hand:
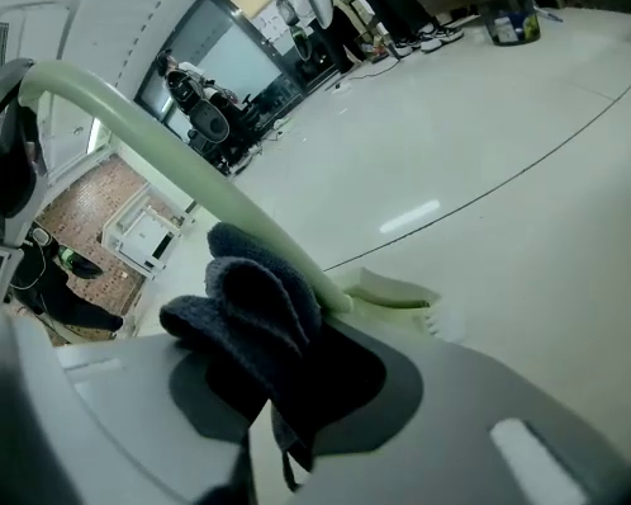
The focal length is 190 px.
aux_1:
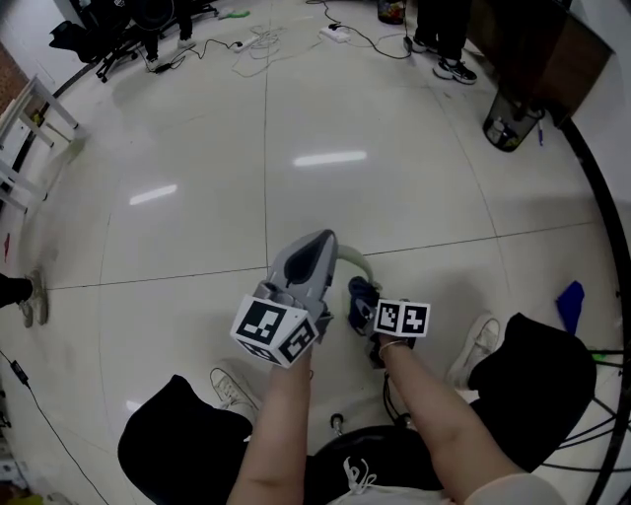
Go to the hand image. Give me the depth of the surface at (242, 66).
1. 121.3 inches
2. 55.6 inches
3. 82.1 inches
3. 82.1 inches
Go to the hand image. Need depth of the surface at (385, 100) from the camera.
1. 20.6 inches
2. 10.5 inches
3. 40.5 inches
1. 20.6 inches
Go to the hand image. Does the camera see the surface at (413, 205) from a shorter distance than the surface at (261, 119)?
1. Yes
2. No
1. Yes
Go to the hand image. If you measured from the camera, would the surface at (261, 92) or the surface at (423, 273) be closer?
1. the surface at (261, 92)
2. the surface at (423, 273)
2. the surface at (423, 273)
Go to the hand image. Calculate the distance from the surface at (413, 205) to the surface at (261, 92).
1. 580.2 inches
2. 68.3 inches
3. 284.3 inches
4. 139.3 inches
4. 139.3 inches
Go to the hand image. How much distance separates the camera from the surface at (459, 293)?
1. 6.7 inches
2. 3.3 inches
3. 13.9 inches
1. 6.7 inches
